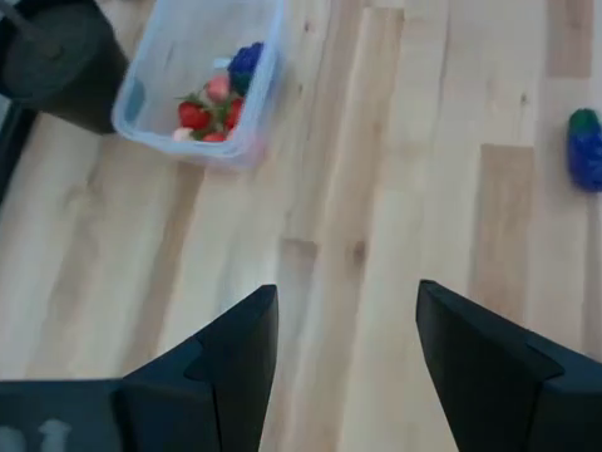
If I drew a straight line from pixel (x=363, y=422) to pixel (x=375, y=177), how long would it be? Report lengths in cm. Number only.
21.4

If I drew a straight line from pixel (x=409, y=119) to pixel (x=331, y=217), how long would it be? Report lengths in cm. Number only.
12.2

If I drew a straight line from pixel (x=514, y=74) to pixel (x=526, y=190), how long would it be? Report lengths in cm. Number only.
11.7

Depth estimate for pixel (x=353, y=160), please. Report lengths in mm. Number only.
391

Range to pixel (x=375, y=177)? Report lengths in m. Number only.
0.383

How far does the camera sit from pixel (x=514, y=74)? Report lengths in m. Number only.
0.384

